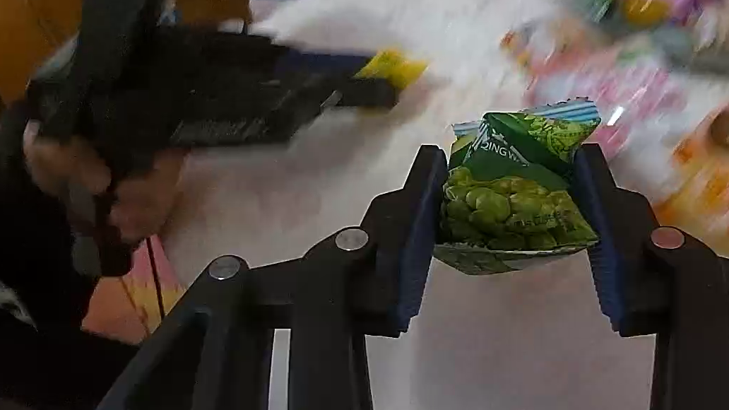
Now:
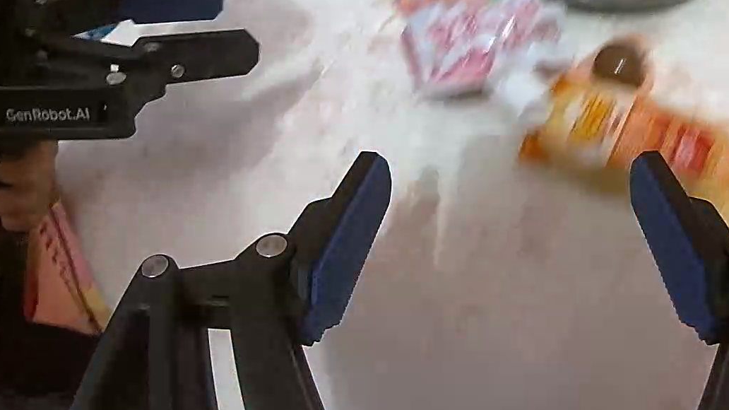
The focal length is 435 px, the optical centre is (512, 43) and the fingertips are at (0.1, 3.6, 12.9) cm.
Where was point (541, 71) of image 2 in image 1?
[668, 143]
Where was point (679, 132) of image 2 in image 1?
out of view
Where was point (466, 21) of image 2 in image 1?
[601, 91]
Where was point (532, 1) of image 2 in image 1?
[660, 71]
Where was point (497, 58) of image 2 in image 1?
[631, 129]
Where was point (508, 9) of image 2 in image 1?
[639, 79]
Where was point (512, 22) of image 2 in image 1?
[643, 94]
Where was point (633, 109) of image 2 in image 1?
out of view
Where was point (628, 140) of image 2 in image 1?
out of view
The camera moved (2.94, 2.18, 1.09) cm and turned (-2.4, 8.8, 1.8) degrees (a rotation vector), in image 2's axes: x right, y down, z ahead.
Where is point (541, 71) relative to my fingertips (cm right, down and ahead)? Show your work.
Same point in image 1: (668, 143)
Lens distortion: too large to triangulate
Depth by eye ≈ 17.5 cm
Right of the camera = (x - centre x) · depth / focal length = (541 - 512) · 17.5 / 435 = 1.2 cm
Down from the camera = (y - centre y) · depth / focal length = (71 - 43) · 17.5 / 435 = 1.1 cm
Offset = (right, down, depth) - fingertips = (1.2, 1.1, 17.5) - (0.1, 3.6, 12.9) = (1.1, -2.5, 4.6) cm
Would closing now pinch that exact spot? no
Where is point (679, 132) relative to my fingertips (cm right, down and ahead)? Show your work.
Same point in image 1: out of view, so can't triangulate
Depth by eye ≈ 15.0 cm
Right of the camera ≈ 6.2 cm
Down from the camera ≈ 3.3 cm
Offset = (right, down, depth) - fingertips = (6.2, 3.3, 15.0) - (0.1, 3.6, 12.9) = (6.1, -0.3, 2.1) cm
Would closing now pinch that exact spot? no
